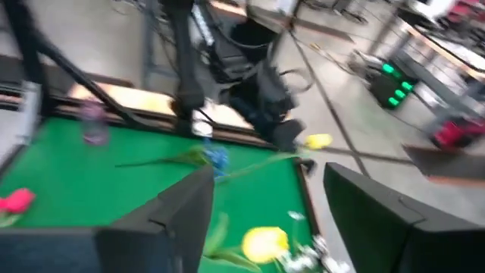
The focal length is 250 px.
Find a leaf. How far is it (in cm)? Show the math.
Location: (214, 241)
Edge pixels: (207, 254), (227, 215)
Size in the image = √((227 − 207)² + (254 − 215)²) = 44 px
Physical size ≈ 10.2 cm
Depth = focal length × physical size ÷ size in the image = 250 × 10.2 ÷ 44 = 58.0 cm
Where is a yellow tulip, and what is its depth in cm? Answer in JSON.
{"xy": [265, 240], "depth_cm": 59.9}
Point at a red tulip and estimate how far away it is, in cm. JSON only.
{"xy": [20, 198], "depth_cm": 48.5}
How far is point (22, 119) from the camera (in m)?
0.595
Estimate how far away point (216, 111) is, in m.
0.876
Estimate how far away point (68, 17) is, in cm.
256.2
